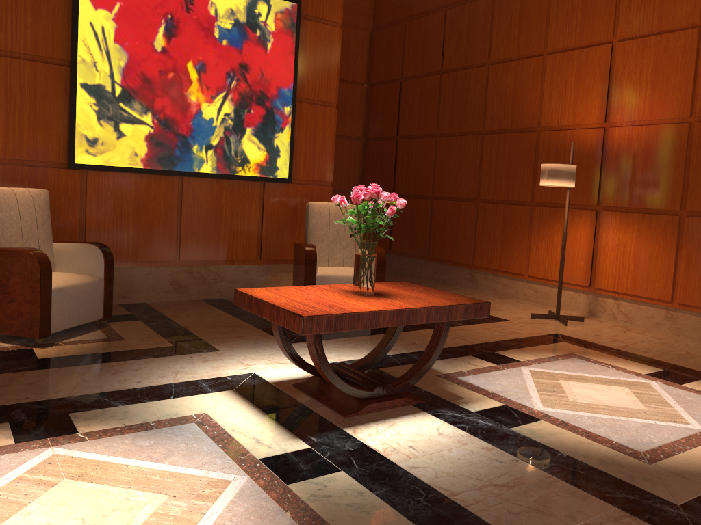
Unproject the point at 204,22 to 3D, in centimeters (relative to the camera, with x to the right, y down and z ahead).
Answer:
(-127, -188, 527)

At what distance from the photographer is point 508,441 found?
274 centimetres

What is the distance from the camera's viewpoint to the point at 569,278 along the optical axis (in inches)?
242

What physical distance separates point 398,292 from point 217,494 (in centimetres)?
157

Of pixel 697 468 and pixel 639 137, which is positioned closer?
pixel 697 468

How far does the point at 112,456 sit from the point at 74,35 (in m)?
3.59

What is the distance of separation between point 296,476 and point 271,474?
0.31 ft

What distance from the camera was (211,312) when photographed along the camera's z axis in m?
5.07

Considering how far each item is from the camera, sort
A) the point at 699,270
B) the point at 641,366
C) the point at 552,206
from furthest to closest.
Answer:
1. the point at 552,206
2. the point at 699,270
3. the point at 641,366

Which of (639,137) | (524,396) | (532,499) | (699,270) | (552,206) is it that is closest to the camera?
(532,499)

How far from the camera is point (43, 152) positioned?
4724 mm

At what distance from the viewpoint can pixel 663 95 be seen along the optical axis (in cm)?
538

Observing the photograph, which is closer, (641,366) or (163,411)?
(163,411)

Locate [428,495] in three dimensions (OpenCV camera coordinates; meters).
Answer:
(0.28, 0.93, 2.19)

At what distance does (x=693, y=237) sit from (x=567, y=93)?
1.94 meters

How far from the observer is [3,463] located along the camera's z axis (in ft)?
7.36

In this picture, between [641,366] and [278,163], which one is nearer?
[641,366]

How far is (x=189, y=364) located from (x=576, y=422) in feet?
7.09

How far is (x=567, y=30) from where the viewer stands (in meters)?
6.19

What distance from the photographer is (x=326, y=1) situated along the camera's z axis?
6.01m

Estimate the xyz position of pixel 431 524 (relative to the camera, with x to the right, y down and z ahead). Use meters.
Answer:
(0.27, 0.95, 2.00)

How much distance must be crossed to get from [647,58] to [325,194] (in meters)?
3.26

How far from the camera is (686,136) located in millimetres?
5208
